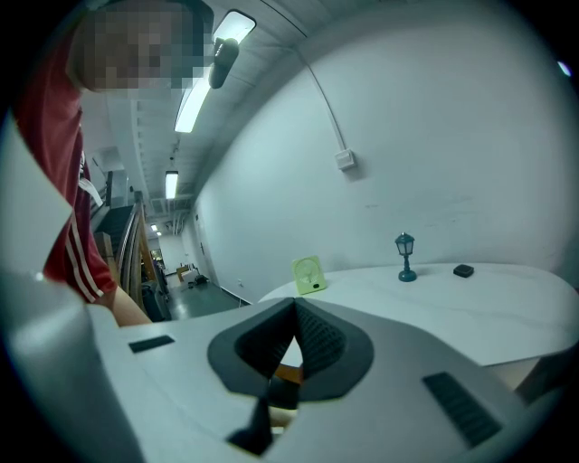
Which sits in front relative to the camera, pixel (270, 177) or pixel (327, 232)?
a. pixel (270, 177)
b. pixel (327, 232)
Answer: b
Where along the depth axis is pixel (182, 233), counting from the camera?
a. 3.27 metres
b. 4.90 metres
c. 7.35 metres
Answer: b
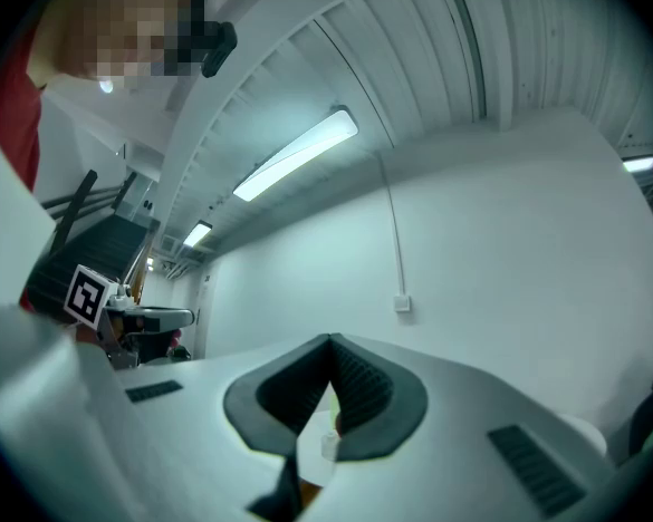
Which sits in front relative to the camera, pixel (197, 248) or pixel (184, 176)?
a. pixel (197, 248)
b. pixel (184, 176)
Answer: b
Where along the depth axis is pixel (380, 233), counting from the camera?
a. 1.12 metres
b. 0.71 metres
c. 0.45 metres
Answer: a
